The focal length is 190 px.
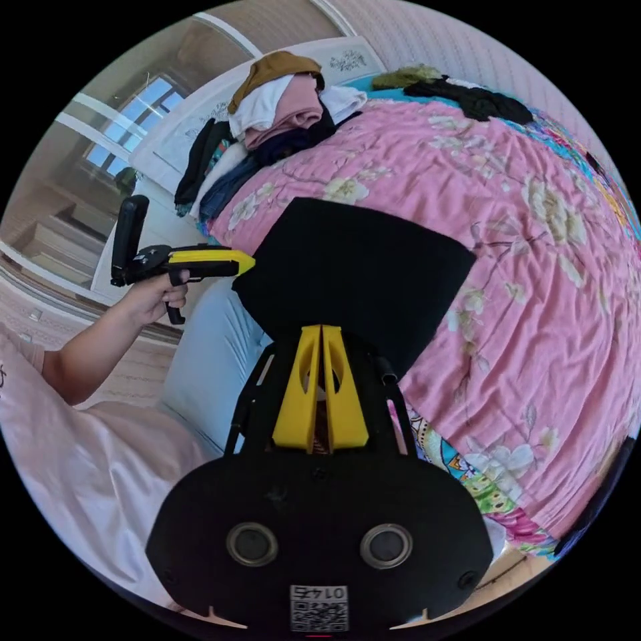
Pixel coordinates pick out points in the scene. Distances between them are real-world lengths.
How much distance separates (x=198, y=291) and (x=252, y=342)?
1383mm

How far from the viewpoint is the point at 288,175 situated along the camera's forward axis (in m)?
0.42

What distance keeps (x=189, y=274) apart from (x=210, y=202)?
1.950ft

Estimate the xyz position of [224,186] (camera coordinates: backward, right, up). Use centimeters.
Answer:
(-53.8, -35.3, 52.6)

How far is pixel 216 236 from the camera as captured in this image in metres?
0.56

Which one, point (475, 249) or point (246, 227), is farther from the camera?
point (246, 227)

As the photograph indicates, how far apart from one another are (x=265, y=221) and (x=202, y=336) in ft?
1.01

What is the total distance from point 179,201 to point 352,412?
2.728 ft

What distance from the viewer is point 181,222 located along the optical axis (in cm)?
102.2

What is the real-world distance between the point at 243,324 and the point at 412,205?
1.414ft

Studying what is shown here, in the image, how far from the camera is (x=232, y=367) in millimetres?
367

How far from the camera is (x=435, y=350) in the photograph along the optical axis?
0.650 ft

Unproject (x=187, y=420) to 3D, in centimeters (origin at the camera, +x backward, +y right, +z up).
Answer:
(-26.7, -23.6, -16.9)

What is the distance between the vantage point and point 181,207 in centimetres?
52.3

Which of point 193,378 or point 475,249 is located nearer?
point 475,249

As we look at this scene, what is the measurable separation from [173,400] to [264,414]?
356 mm

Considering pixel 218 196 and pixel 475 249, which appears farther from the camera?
pixel 218 196

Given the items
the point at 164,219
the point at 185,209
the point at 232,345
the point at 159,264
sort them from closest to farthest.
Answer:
the point at 159,264
the point at 232,345
the point at 185,209
the point at 164,219

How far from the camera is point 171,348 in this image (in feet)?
4.86

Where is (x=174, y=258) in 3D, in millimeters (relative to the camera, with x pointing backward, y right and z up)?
(-188, -183, 87)

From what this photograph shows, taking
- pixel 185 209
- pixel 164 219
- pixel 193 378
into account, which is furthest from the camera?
pixel 164 219

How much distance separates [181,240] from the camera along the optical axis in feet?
3.62

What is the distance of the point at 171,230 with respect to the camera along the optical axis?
100.1 cm
